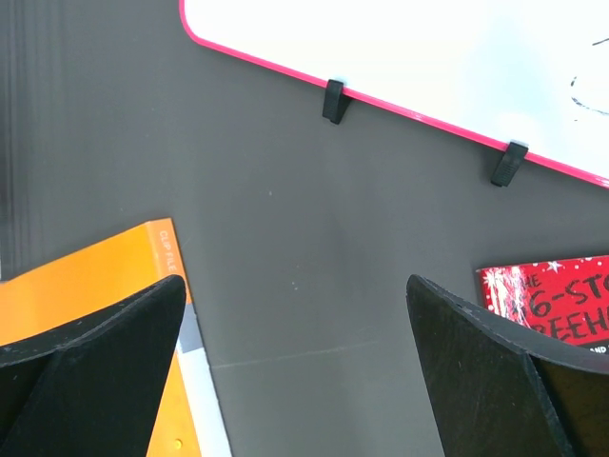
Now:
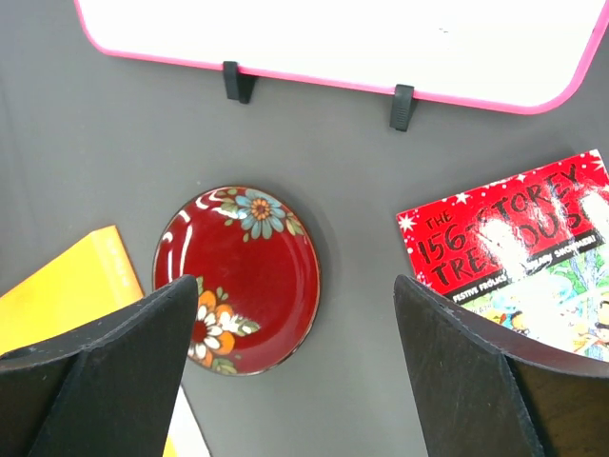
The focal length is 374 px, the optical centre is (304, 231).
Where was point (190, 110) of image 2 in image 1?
[274, 118]
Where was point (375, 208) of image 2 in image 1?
[455, 257]
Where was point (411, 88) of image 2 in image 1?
[525, 148]
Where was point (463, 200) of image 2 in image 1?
[555, 268]
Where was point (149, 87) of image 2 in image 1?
[234, 84]
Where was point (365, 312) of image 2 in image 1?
hidden
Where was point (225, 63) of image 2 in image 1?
[330, 81]
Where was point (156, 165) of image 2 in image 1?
[227, 165]
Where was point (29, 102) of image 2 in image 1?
[98, 72]
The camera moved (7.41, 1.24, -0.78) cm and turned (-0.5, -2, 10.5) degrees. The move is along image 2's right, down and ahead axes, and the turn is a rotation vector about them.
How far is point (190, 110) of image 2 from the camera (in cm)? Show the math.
In image 1: (274, 118)
Lens distortion: small
Corrected for the turn = (274, 118) rotated by (0.5, 2, -10.5) degrees = (267, 121)
Parallax in x = 267 - 190 = 77 px
Pixels from centre = 267 - 304 = -37 px
Depth = (focal length * move right - pixels from centre * move ahead) / parallax = (374 * 7.41 - (-37) * (-0.78)) / 77 = (2771.34 - 28.86) / 77 = 2742.48 / 77 = 35.6 cm
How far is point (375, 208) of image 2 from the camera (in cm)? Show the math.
In image 1: (455, 257)
Lens distortion: small
Corrected for the turn = (455, 257) rotated by (0.5, 2, -10.5) degrees = (472, 225)
Parallax in x = 472 - 375 = 97 px
Pixels from centre = 472 - 304 = 168 px
Depth = (focal length * move right - pixels from centre * move ahead) / parallax = (374 * 7.41 - 168 * (-0.78)) / 97 = (2771.34 - (-131.04)) / 97 = 2902.38 / 97 = 29.9 cm
